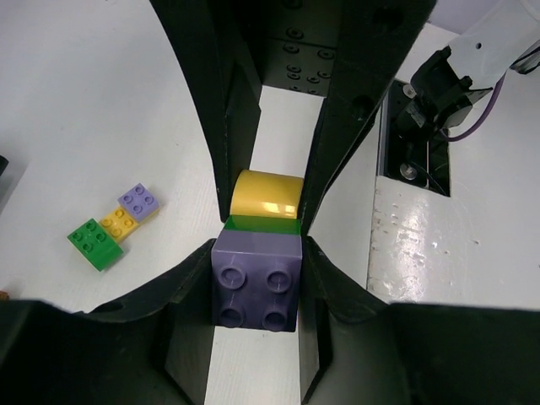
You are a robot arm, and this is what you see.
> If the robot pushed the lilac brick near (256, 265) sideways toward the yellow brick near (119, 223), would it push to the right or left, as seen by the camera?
left
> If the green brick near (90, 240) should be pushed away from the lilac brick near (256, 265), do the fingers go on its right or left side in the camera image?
right
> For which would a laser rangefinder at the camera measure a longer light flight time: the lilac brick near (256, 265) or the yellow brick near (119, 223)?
the yellow brick
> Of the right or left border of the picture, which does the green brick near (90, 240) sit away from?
right
